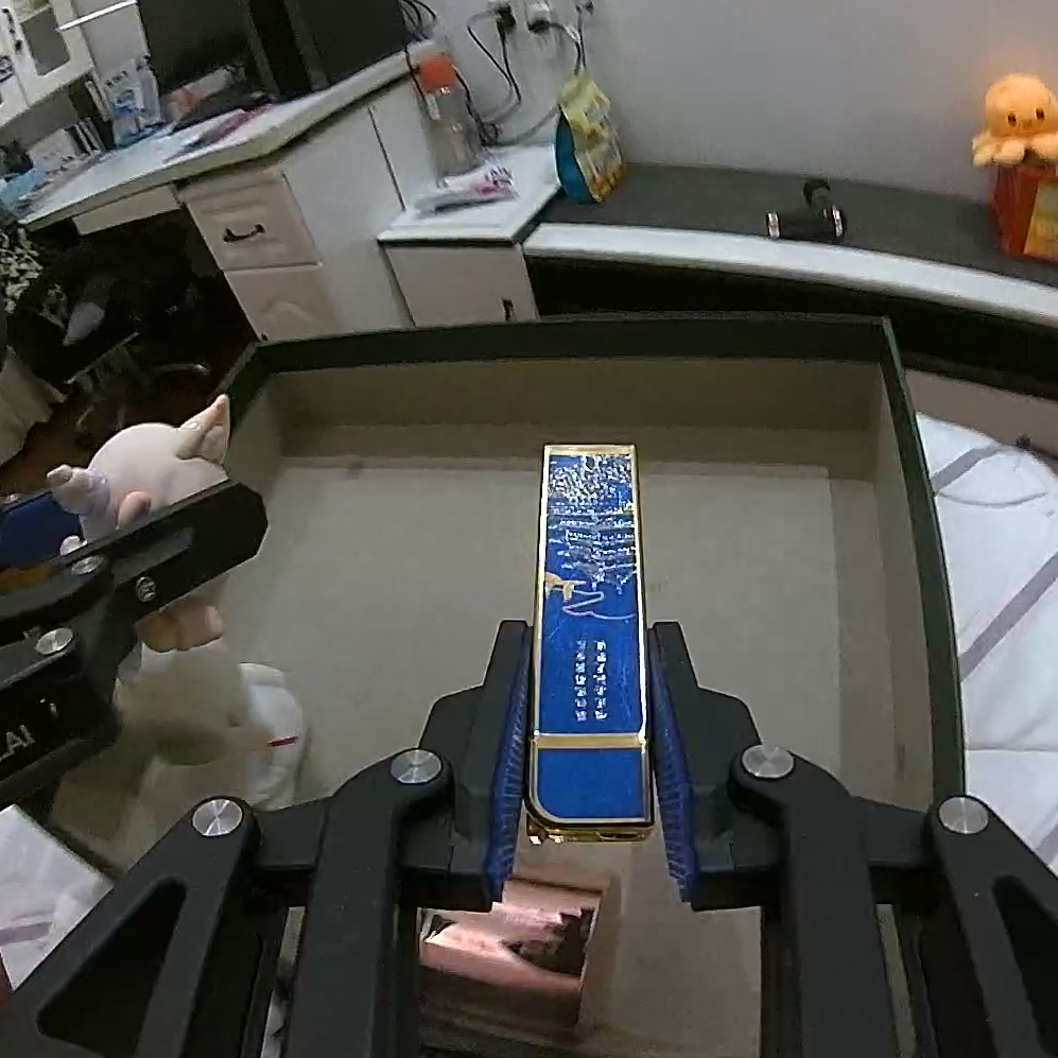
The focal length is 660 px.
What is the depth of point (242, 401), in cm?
27.6
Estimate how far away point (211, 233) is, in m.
1.043
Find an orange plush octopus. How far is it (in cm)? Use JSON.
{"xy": [1024, 118], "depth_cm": 71.5}
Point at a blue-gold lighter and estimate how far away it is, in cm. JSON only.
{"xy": [588, 750], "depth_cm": 9.3}
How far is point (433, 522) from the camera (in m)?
0.264
